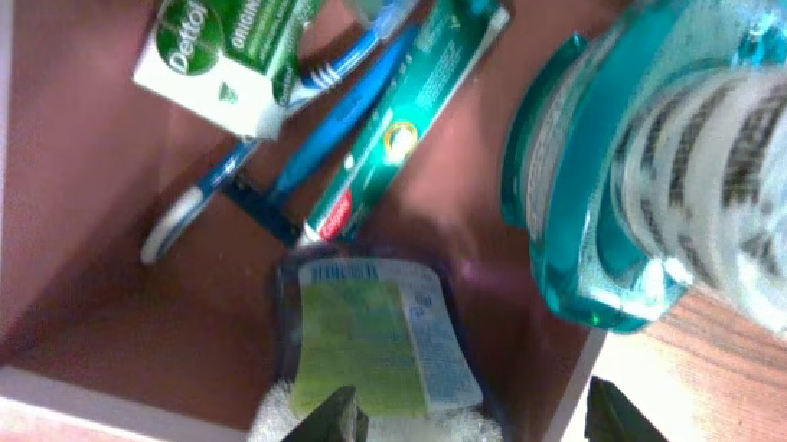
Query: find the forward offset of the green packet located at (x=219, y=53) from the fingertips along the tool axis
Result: about 113 mm
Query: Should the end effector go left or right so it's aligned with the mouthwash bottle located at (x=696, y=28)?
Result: right
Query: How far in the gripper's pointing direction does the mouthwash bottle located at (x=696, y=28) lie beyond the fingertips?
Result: about 20 mm
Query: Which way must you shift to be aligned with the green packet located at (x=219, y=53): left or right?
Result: left
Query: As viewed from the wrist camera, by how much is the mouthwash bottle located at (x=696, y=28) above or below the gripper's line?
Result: 71 mm up
